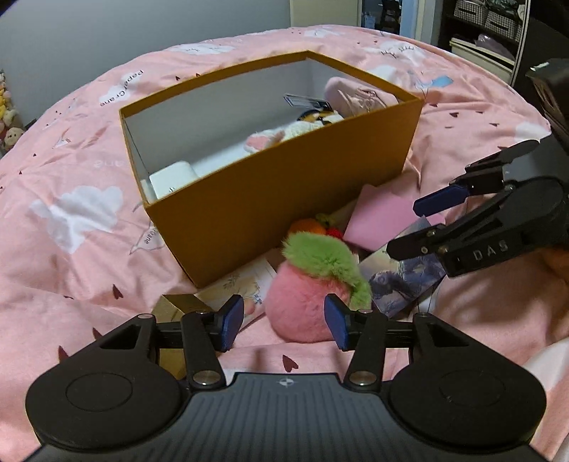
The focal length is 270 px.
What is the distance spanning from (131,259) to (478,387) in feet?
0.937

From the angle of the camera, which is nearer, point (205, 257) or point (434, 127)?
point (205, 257)

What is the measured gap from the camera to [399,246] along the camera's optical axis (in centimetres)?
18.1

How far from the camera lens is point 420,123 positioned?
0.330 metres

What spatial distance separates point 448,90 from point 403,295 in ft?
1.150

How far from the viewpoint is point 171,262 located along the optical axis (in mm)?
253

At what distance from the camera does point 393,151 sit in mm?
280

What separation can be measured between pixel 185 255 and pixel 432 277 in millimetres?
205

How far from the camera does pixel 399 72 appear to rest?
36.8 cm

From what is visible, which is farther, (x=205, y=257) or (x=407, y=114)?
(x=407, y=114)

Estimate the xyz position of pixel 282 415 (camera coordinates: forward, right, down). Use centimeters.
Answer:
(4.8, -0.1, 3.9)

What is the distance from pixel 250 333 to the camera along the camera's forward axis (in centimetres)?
21.9

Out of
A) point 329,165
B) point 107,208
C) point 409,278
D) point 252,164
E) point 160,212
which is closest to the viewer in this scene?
point 160,212

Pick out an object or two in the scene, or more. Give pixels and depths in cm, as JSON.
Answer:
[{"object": "pale illustrated card", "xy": [245, 280], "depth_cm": 23.9}, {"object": "orange-brown box", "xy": [270, 198], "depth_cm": 21.6}, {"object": "pink pouch", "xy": [384, 216], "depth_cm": 25.6}, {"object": "gold box", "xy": [177, 305], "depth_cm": 17.7}, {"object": "bedspread", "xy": [71, 177], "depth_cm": 29.5}, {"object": "picture card", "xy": [402, 280], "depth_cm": 20.6}]

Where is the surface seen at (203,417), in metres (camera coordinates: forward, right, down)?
(0.045, -0.018, 0.039)

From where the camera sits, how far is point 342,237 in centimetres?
24.9

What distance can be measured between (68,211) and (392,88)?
44.5 cm

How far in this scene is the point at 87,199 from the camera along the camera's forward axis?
273 mm
